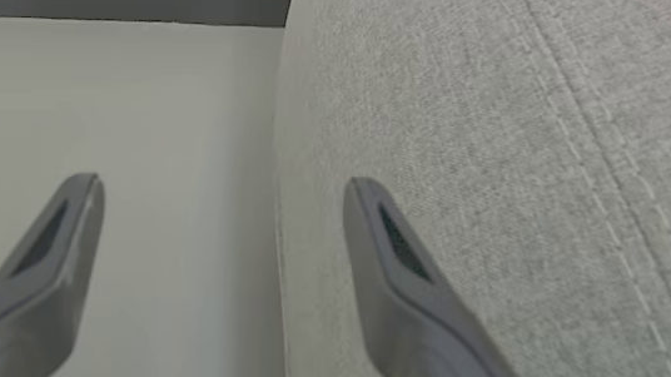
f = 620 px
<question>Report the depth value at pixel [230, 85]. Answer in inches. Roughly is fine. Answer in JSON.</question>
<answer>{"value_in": 23}</answer>
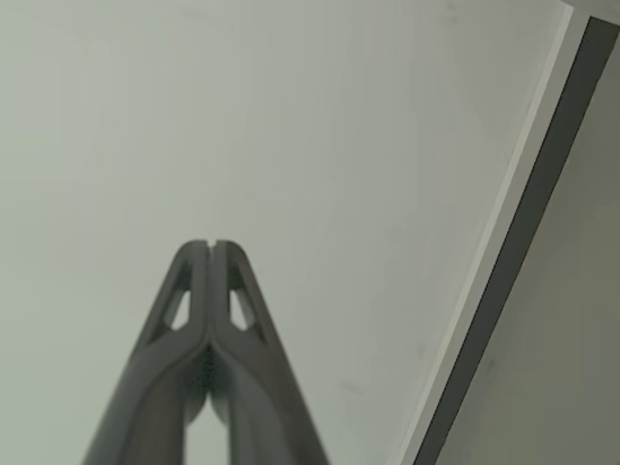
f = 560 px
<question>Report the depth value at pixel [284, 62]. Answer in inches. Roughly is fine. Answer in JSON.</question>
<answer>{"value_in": 24}</answer>
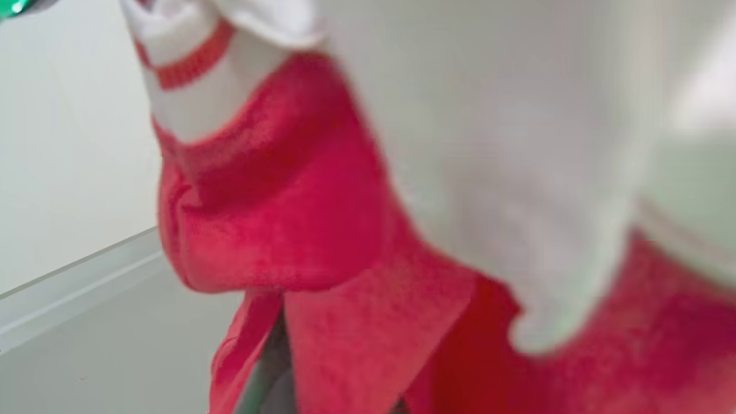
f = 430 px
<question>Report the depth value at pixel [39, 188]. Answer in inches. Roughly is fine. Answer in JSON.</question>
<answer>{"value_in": 22}</answer>
